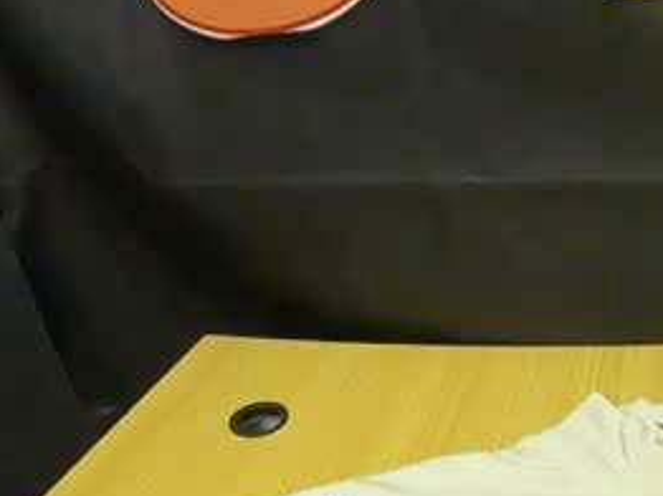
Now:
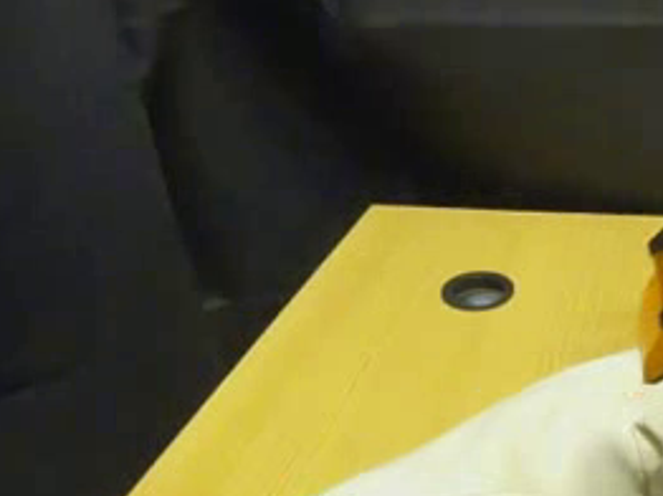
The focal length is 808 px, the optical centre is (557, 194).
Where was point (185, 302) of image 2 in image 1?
[78, 410]
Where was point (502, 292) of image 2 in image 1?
[281, 418]
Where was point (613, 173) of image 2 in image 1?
[399, 307]
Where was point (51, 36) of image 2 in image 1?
out of view
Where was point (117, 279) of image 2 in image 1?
[15, 393]
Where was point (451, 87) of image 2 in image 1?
[248, 234]
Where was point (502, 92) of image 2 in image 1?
[288, 238]
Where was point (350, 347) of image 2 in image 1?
[149, 469]
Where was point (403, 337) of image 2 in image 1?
[190, 461]
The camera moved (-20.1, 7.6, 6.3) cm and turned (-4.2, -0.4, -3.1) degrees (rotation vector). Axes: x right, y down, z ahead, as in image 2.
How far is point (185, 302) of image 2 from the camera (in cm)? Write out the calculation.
Match in image 1: (78, 410)
Lens distortion: too large to triangulate
Estimated depth: about 80.9 cm
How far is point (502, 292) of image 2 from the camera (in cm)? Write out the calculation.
Match in image 1: (281, 418)
Lens distortion: too large to triangulate
Estimated depth: about 58.4 cm
